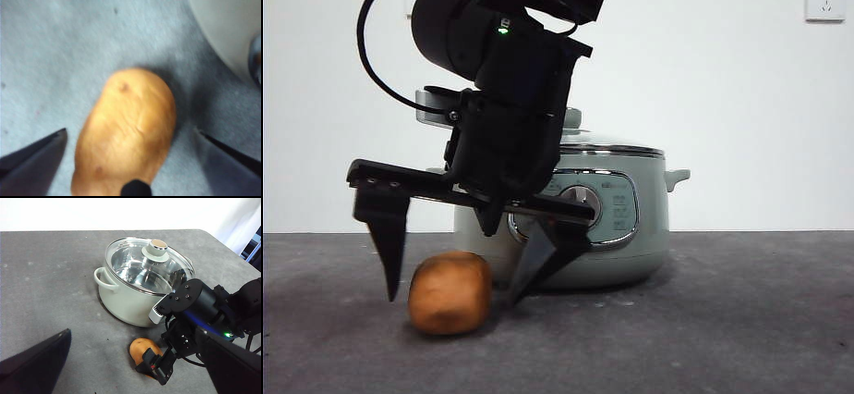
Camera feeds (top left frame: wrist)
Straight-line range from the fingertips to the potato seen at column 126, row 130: 34 mm.
